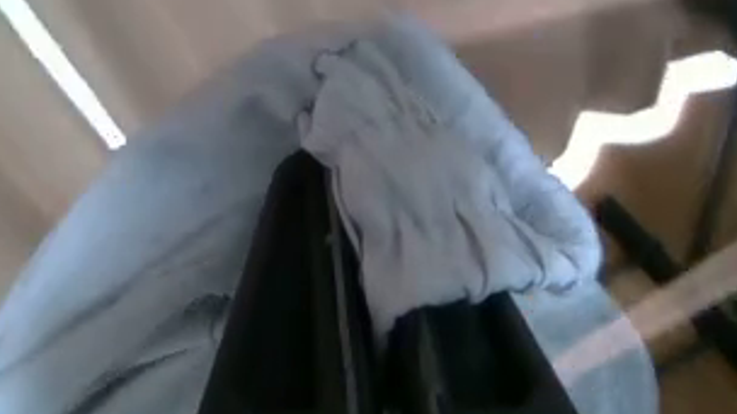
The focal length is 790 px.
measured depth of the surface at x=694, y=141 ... 1365 mm
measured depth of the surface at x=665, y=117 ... 1403 mm
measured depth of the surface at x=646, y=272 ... 1278 mm
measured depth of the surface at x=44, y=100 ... 761 mm
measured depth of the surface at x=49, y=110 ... 772 mm
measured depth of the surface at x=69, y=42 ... 726 mm
